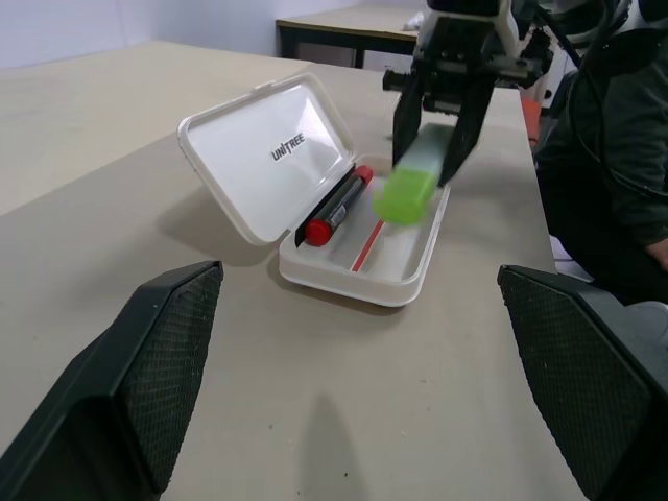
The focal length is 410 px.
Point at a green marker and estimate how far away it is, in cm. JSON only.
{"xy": [407, 184], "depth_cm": 24.7}
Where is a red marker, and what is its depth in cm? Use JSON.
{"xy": [336, 210], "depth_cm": 28.4}
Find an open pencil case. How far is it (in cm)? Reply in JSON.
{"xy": [360, 256], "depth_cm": 27.1}
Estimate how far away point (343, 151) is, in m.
0.370
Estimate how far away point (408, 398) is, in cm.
19.3
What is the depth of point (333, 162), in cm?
35.1
